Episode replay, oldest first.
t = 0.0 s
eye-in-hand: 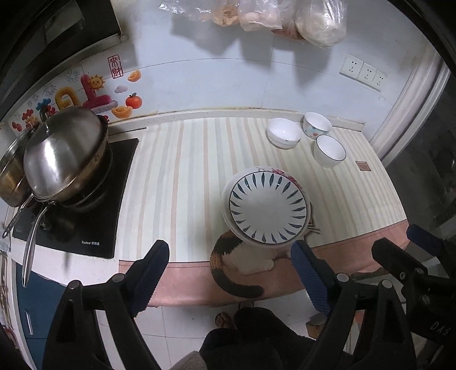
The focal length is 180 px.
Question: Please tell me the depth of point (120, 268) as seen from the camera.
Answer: 0.32m

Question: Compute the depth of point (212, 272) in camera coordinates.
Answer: 0.34m

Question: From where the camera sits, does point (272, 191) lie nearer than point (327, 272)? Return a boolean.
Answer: False

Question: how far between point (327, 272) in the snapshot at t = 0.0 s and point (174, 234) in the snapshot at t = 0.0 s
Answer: 0.35m

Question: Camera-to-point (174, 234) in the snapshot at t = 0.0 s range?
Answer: 0.38m

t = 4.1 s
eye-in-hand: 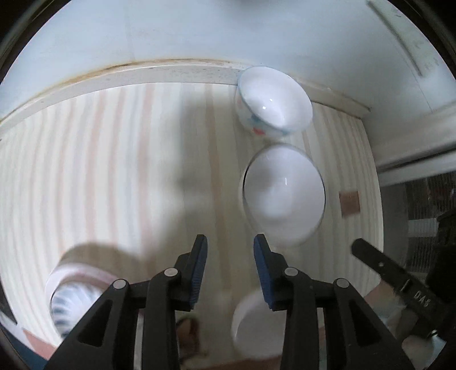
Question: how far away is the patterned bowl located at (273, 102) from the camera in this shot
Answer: 0.26m

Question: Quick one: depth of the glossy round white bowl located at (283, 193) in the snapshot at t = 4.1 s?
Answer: 0.22m

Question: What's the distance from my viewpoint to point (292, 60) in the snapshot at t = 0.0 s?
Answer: 0.40m

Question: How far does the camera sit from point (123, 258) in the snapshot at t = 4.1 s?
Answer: 0.19m

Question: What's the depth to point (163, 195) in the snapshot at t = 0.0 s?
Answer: 0.43m

